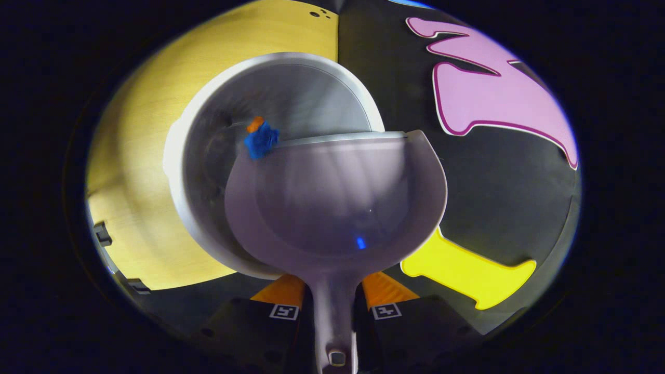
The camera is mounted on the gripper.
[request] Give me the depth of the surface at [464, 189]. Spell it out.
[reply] twenty-nine centimetres
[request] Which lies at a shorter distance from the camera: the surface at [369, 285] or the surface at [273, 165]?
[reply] the surface at [369, 285]
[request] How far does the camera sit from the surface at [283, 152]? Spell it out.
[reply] eighteen centimetres
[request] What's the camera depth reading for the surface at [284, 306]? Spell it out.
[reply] six centimetres
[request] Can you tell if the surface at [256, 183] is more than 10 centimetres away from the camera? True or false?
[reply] true
